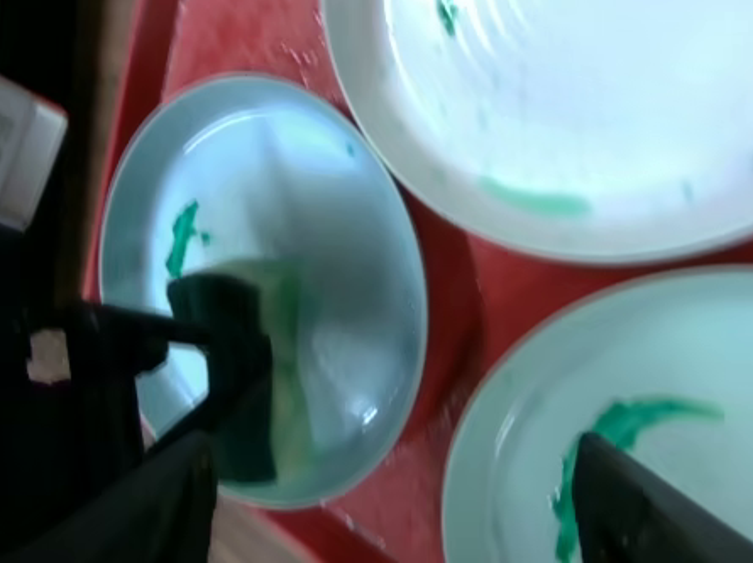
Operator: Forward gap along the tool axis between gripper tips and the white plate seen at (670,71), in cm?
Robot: I'd say 10.3 cm.
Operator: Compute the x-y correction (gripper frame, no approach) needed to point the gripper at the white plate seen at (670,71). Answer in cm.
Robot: Move the gripper 8.4 cm right and 5.3 cm up.
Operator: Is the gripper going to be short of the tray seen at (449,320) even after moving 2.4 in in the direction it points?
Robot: yes
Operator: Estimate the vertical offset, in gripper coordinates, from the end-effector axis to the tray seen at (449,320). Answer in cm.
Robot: The up/down move of the end effector in its own frame that lines it up with the tray seen at (449,320) is 3.7 cm down.
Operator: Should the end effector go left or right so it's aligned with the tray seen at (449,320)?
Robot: Hmm, right.
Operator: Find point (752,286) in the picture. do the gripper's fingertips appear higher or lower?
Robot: The gripper's fingertips are lower in the picture.
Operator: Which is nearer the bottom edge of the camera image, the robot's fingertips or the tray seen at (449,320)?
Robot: The robot's fingertips are nearer the bottom of the camera image than the tray seen at (449,320).
